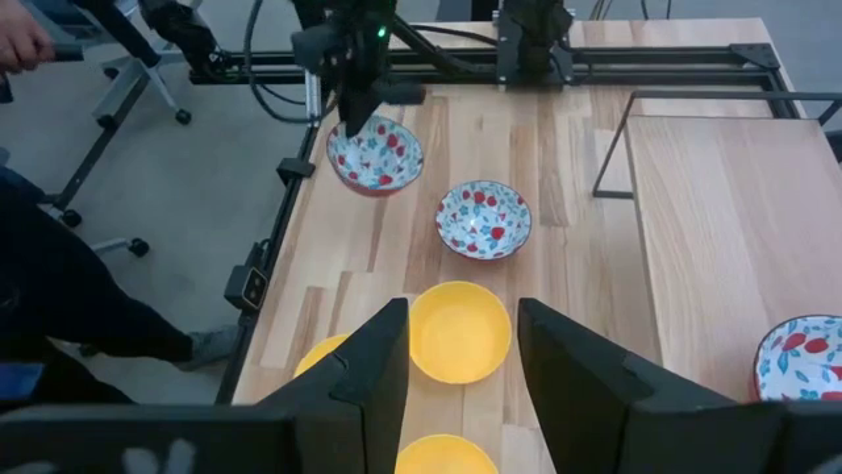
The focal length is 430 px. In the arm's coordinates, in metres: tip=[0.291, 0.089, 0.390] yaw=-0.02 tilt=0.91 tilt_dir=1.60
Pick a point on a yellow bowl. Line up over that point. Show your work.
Yellow bowl: at (461, 324)
Going straight down, the gripper lands at: (456, 453)
Gap right in the image ≈ 0.011 m
Gap up in the image ≈ 0.145 m
Image right, in the arm's axes = (cos(yaw), sin(yaw)) = (cos(-0.02), sin(-0.02)) = (1.000, -0.020)
Image up, in the arm's axes = (-sin(yaw), cos(yaw)) = (0.020, 1.000)
Move = gap right · image right + gap up · image up = 0.011 · (1.000, -0.020) + 0.145 · (0.020, 1.000) = (0.014, 0.145) m
Target = tip + move = (0.291, 0.089) + (0.014, 0.145) = (0.305, 0.234) m
Length of the move = √(0.014² + 0.145²) = 0.146 m
Lined up to begin with (within 0.02 m)? 0.146 ≥ 0.02, so no
